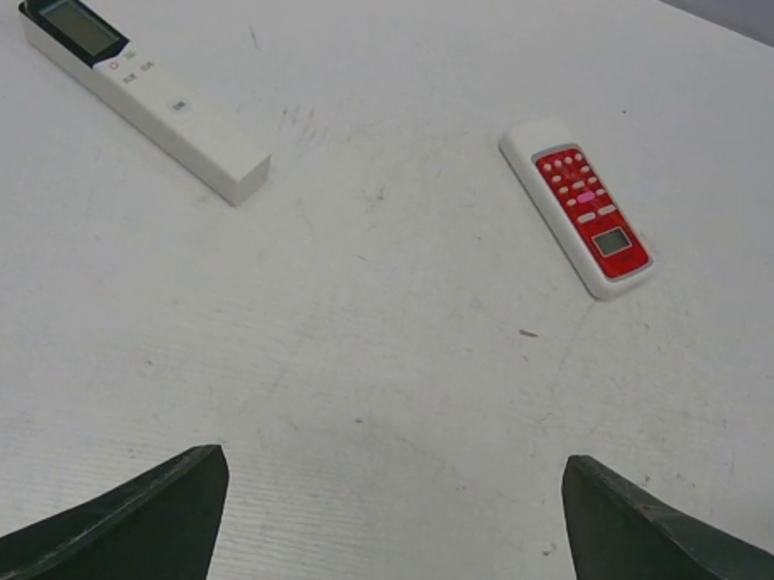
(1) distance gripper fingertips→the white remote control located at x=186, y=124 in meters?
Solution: 0.289m away.
